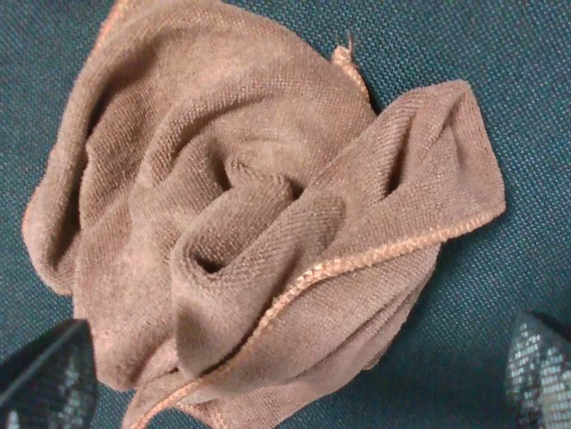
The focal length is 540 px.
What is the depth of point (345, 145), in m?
0.185
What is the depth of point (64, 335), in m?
0.099
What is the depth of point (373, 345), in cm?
19.1
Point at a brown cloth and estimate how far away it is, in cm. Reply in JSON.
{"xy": [243, 228], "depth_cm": 15.6}
